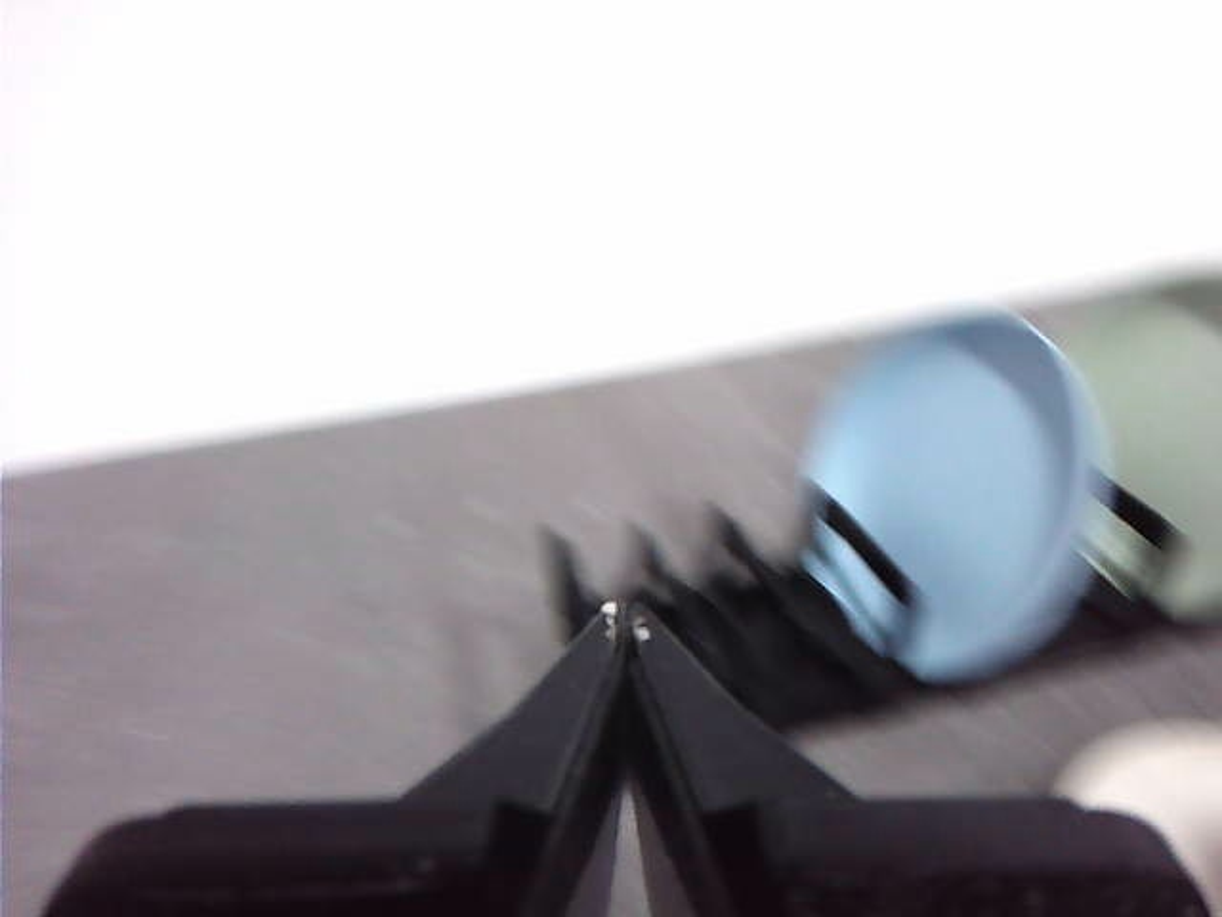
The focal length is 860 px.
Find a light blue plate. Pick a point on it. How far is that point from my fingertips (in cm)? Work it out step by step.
Where the fingertips would meet: pixel (625, 635), depth ≈ 13.3 cm
Light blue plate: pixel (961, 444), depth ≈ 49.2 cm
Forward = object depth - fingertip depth = 49.2 - 13.3 = 35.9 cm
Right of the fingertips ≈ 19.0 cm
Down from the fingertips ≈ -3.6 cm
Straight-line distance = sqrt(forward^2 + right^2 + down^2) = sqrt(35.9^2 + 19.0^2 + (-3.6)^2) = 40.8 cm
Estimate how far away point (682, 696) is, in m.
0.099
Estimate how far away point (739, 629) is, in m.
0.500
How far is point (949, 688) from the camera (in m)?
0.483
